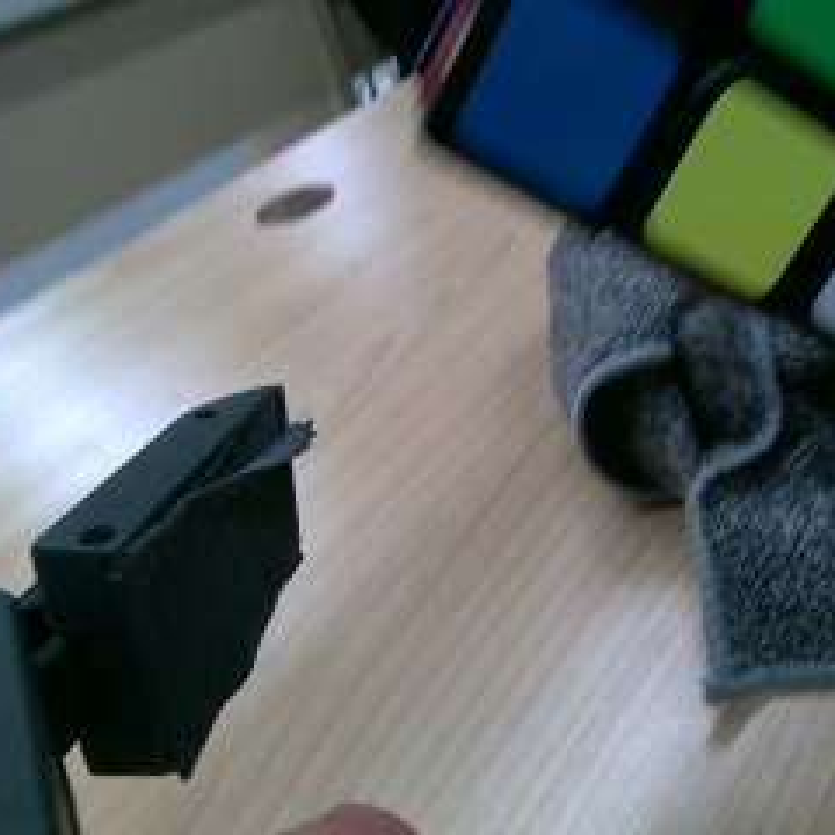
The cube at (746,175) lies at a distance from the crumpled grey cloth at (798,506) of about 4 in.
